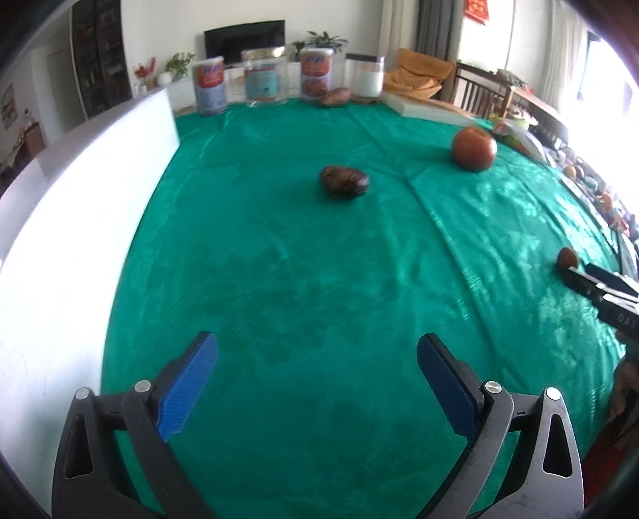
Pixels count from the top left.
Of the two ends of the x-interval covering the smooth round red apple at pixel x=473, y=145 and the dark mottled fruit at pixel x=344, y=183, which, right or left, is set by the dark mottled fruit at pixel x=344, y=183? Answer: left
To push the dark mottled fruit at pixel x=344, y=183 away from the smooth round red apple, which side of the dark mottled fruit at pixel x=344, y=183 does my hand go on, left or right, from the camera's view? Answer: right
